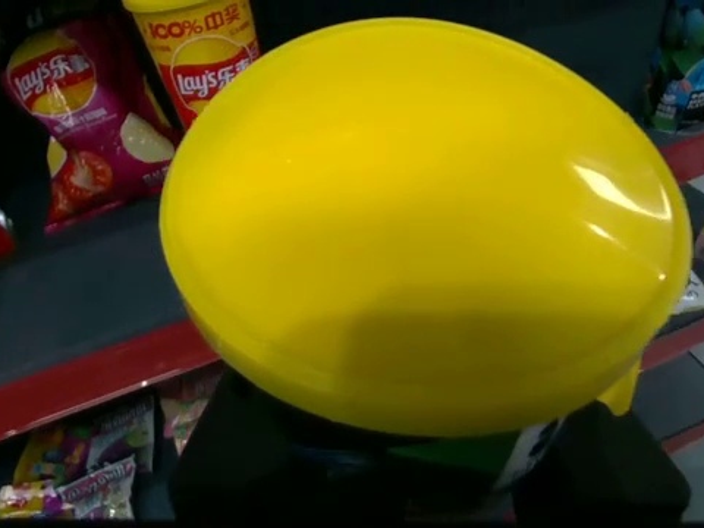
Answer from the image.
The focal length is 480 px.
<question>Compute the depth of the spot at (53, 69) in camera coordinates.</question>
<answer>About 17.2in</answer>
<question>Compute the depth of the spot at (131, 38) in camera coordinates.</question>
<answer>About 19.0in</answer>
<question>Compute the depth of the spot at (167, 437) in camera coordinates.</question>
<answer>About 29.0in</answer>
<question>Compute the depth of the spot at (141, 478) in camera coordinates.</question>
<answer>About 27.7in</answer>
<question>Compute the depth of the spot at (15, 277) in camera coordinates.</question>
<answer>About 17.4in</answer>
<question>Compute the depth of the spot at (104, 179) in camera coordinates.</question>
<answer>About 18.8in</answer>
